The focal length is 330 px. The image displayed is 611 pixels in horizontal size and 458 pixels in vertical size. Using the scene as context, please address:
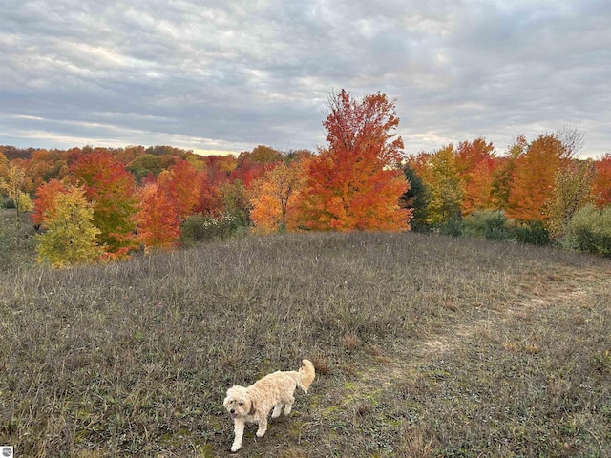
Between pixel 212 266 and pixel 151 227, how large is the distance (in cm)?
2329

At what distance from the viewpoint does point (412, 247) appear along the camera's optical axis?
43.4ft

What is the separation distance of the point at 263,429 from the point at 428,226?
32.1 metres

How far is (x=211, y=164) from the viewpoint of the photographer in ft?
241

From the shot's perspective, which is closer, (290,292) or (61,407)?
(61,407)

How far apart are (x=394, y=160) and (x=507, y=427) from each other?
47.8ft

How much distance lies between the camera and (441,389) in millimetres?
4293

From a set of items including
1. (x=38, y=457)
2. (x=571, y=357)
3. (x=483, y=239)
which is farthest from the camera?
(x=483, y=239)

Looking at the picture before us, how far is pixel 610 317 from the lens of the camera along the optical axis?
271 inches

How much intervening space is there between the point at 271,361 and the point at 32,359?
2924 mm

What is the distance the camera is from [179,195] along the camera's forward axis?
4594cm

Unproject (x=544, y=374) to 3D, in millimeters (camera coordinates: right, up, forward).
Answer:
(3326, -2025, 4598)

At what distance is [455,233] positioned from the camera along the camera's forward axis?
23.3 m

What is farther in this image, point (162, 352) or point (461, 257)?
point (461, 257)

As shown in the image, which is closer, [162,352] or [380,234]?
[162,352]

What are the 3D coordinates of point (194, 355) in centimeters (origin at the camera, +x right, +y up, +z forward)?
(-150, -171, 447)

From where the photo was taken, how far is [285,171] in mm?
24438

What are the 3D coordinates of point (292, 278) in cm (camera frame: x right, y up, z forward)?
(-32, -122, 820)

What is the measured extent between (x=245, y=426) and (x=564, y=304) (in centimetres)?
827

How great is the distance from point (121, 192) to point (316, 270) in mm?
19044

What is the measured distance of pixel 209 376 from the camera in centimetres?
416

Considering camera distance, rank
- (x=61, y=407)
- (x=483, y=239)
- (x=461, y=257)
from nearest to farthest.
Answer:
(x=61, y=407)
(x=461, y=257)
(x=483, y=239)

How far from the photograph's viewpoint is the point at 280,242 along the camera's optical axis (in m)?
13.3
